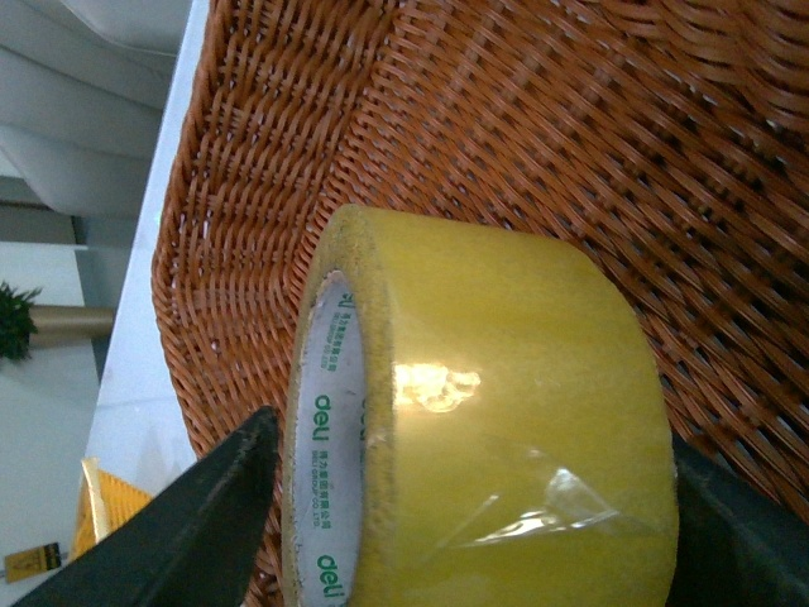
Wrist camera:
- the basket seen at [630, 129] L-R distance from jaws: 0.05 metres to the right
- gripper tip distance to the tape seen at [478, 448]: 0.03 metres
- the basket seen at [630, 129] up/down offset (gripper frame): 0.05 metres up
